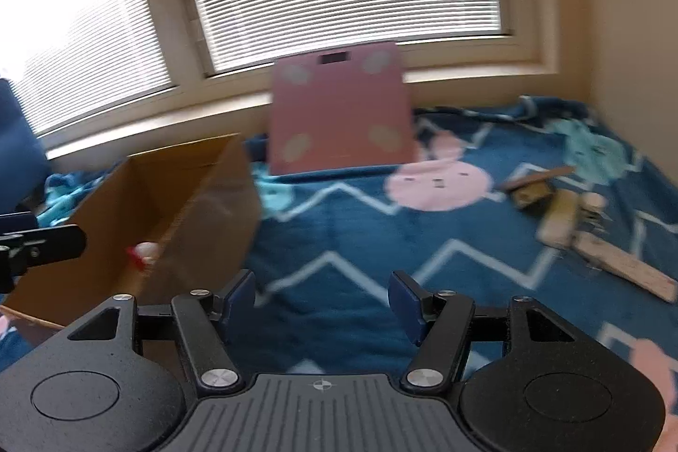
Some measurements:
From the camera's view, relative to the pink bathroom scale at 339,109, the white remote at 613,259 is on the right.
The vertical direction in the picture that takes the pink bathroom scale at 339,109 to the cardboard box at 209,223 is down.
Sliding the pink bathroom scale at 339,109 over to the white remote would move it in the image in this vertical direction: down.
Centring the cardboard box at 209,223 horizontally in the photo means moving it to the right.
the white remote is the destination; in depth from the camera, the pink bathroom scale at 339,109 goes closer
Pushing the cardboard box at 209,223 to the pink bathroom scale at 339,109 moves it, in depth from the camera, farther
